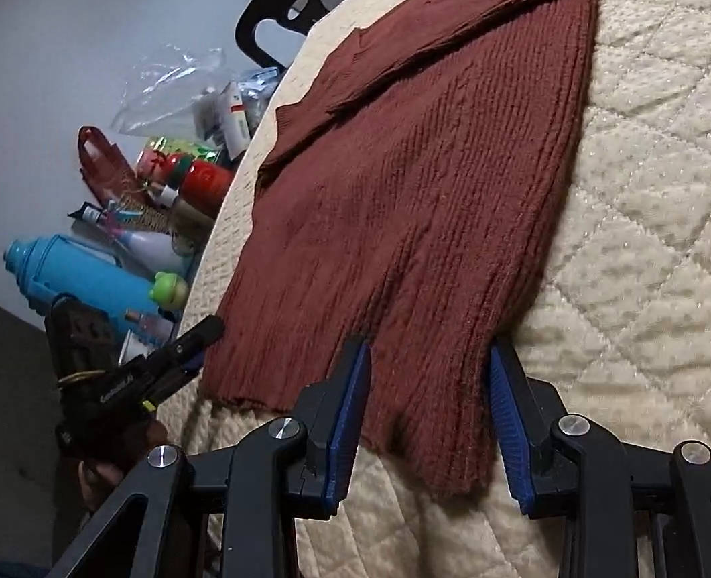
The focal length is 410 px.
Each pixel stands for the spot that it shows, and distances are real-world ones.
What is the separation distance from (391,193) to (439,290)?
65mm

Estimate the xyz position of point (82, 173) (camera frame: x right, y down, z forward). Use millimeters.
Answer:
(-669, -247, 802)

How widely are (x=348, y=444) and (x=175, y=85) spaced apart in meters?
0.693

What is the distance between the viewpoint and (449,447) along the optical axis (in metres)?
0.108

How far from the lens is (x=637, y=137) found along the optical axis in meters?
0.097

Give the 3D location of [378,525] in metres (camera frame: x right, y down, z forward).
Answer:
(0.005, 0.081, 0.125)

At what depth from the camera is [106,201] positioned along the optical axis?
82.0 centimetres

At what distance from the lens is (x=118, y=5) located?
2.824 feet

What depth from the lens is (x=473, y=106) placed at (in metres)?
0.157

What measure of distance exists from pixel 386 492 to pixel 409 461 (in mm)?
17

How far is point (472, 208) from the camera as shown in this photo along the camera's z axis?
0.448 feet

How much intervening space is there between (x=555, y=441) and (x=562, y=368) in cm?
3.2

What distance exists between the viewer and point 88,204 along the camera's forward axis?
0.776 metres

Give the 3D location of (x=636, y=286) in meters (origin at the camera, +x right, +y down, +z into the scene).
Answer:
(0.070, 0.001, 0.086)

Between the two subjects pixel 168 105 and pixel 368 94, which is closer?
pixel 368 94

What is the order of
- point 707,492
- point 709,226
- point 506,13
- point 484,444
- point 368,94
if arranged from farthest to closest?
1. point 368,94
2. point 506,13
3. point 484,444
4. point 709,226
5. point 707,492

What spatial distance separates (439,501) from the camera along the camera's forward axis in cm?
11.0

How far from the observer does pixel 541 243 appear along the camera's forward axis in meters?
0.113

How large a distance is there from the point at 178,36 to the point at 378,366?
1.267 meters

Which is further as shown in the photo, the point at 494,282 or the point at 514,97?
the point at 514,97

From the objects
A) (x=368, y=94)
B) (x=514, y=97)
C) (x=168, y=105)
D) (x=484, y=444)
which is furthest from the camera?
(x=168, y=105)

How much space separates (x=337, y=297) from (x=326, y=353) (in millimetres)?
28

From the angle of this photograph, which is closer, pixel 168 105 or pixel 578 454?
pixel 578 454
